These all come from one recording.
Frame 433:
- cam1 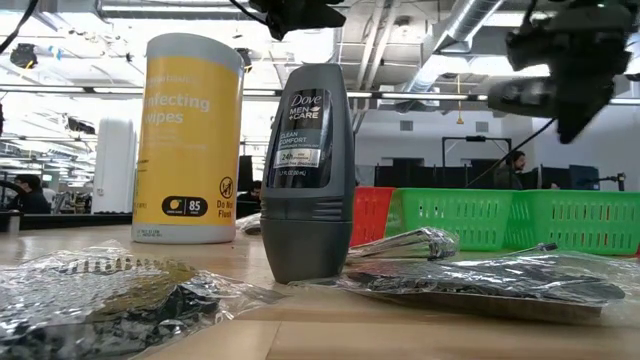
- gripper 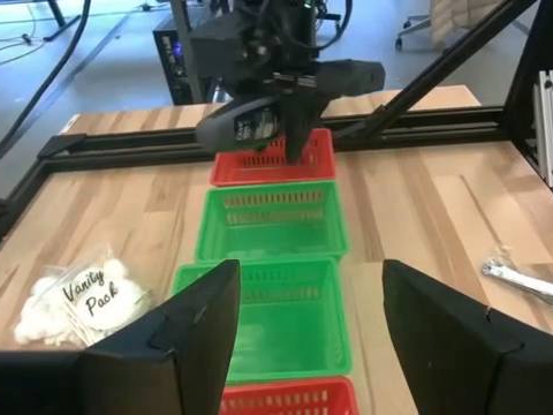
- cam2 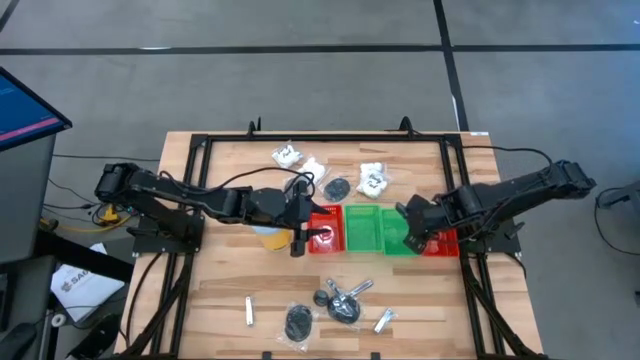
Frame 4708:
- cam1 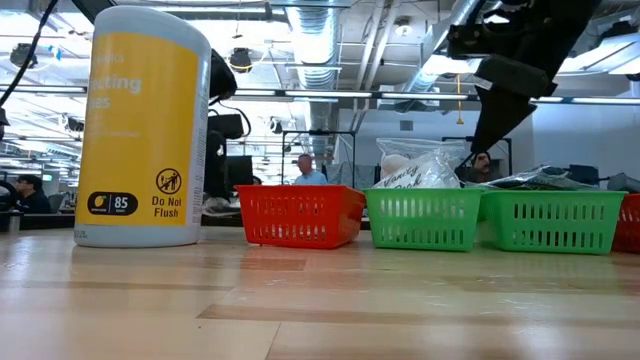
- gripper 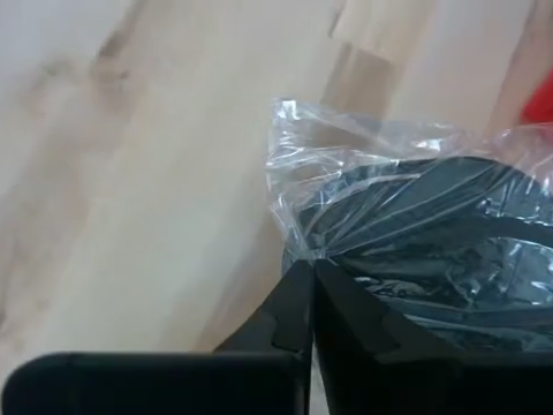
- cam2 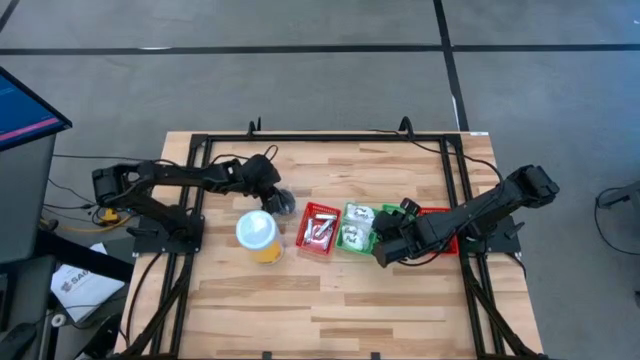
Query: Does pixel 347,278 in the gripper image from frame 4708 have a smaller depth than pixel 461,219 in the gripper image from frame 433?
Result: yes
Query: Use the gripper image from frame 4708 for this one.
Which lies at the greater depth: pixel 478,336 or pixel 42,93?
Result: pixel 42,93
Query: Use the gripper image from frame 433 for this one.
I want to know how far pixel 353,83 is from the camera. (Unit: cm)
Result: about 26.9 cm
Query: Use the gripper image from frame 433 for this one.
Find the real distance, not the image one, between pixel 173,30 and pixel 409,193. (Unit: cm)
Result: about 213.5 cm
